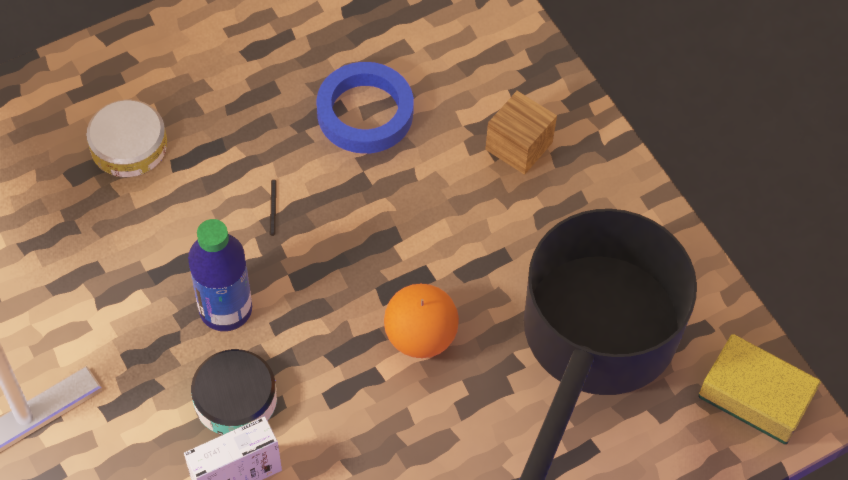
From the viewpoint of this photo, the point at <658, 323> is 174 centimetres away.
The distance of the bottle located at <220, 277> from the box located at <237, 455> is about 18 centimetres.
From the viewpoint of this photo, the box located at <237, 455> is 158 centimetres away.
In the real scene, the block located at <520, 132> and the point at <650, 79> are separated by 105 centimetres, point to point.
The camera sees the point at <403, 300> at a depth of 168 centimetres.
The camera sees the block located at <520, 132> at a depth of 180 centimetres.
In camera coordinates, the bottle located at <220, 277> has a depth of 163 centimetres.
